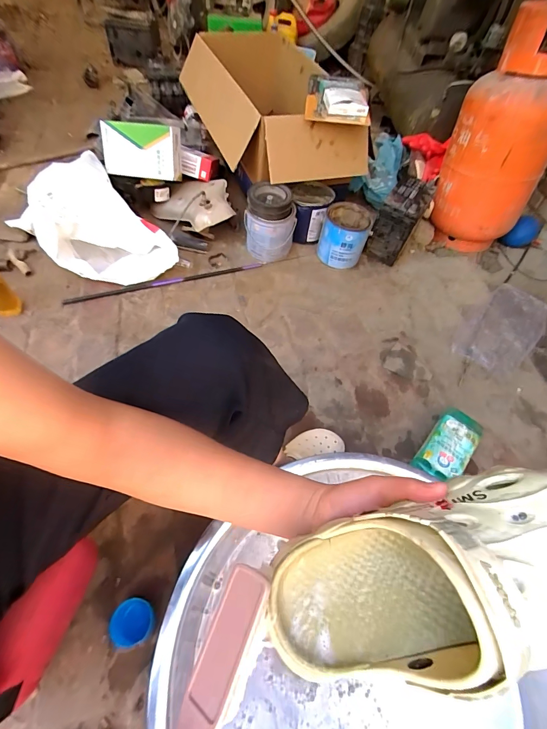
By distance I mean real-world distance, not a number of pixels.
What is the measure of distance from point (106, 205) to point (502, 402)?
1297 millimetres

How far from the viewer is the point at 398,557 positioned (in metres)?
0.255

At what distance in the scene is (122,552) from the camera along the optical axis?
69.0 cm

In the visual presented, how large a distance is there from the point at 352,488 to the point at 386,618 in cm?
9.0

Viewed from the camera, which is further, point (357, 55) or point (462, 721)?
point (357, 55)

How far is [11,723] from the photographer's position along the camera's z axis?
1.807 ft

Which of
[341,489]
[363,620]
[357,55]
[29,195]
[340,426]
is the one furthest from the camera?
[357,55]

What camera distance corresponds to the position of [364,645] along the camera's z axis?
0.774ft

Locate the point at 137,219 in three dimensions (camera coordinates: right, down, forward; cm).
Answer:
(-42.5, -45.2, 109.4)

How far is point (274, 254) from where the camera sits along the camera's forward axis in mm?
1173

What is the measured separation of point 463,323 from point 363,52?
195.0 cm

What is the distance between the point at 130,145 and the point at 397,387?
115.6 cm

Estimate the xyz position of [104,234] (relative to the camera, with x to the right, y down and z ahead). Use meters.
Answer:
(-0.516, -0.398, 1.068)

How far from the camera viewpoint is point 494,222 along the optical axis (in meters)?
1.192

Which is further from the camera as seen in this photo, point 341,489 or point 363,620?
point 341,489

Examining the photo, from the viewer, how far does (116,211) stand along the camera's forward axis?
3.583 feet

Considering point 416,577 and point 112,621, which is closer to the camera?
point 416,577

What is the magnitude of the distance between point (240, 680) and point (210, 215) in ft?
3.908

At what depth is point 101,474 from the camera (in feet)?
1.031

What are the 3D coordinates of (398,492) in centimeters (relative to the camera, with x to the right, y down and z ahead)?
(9.6, 9.8, 26.8)

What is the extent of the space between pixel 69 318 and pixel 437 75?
159.0cm

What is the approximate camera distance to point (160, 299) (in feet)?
3.503

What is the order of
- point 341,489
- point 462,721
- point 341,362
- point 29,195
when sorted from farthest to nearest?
1. point 29,195
2. point 341,362
3. point 462,721
4. point 341,489
